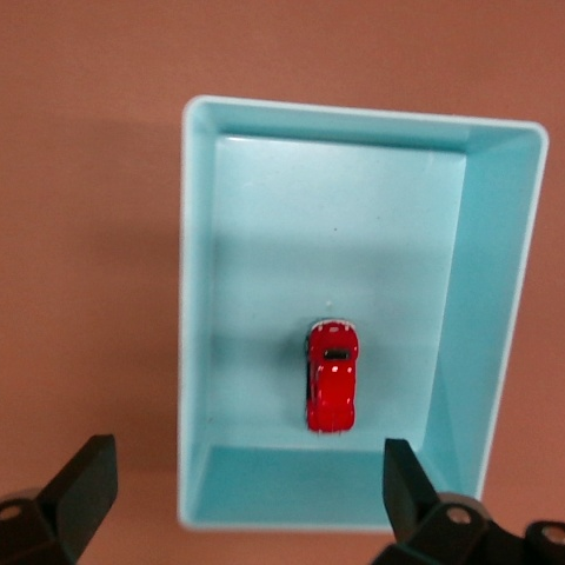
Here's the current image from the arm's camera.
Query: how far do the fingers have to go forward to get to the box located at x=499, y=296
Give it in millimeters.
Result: Something like 186mm.
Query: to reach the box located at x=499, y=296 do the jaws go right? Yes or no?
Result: Yes.
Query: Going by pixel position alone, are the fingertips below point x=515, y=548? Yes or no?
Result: No.
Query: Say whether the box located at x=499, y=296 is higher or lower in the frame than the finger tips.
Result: The box located at x=499, y=296 is higher in the frame.
